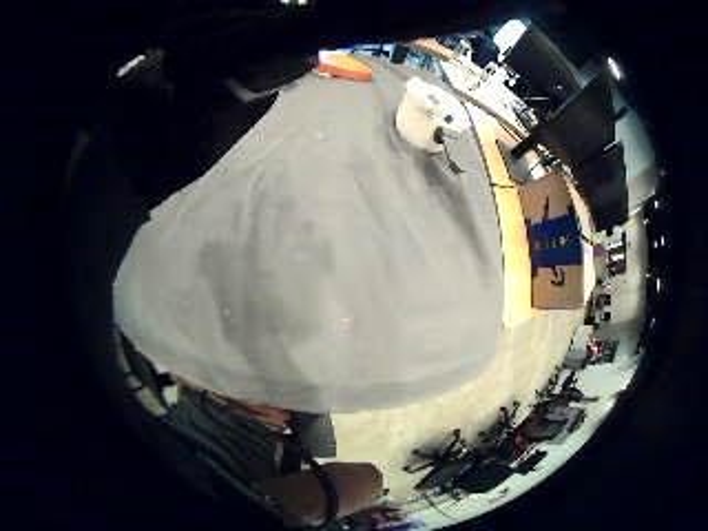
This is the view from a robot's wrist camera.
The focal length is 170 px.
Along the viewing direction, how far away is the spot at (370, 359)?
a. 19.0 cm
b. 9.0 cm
a
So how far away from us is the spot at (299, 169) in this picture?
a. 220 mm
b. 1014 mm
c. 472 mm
a
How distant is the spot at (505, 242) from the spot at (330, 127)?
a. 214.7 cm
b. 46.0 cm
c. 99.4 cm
b
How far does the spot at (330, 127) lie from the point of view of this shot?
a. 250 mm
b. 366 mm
a
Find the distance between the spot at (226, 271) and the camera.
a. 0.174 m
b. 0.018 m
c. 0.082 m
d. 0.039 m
a
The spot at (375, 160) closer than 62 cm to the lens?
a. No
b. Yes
b
